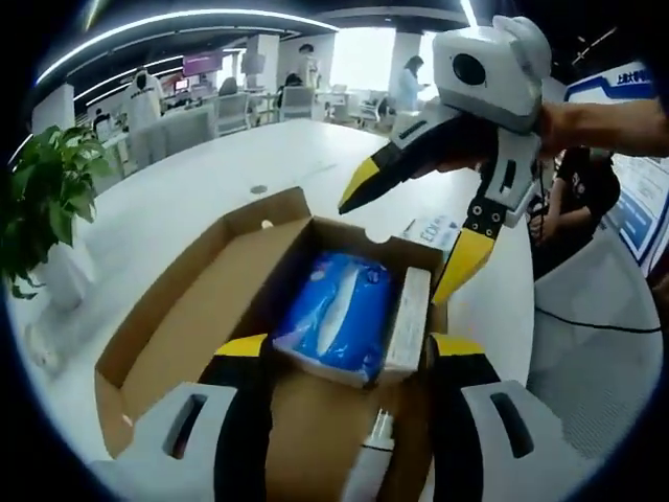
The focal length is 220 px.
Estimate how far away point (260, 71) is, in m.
2.636
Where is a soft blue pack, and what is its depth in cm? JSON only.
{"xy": [332, 324], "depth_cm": 18.2}
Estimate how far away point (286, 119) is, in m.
2.629
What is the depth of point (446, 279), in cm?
11.0
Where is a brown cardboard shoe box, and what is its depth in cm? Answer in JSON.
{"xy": [191, 303], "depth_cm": 20.3}
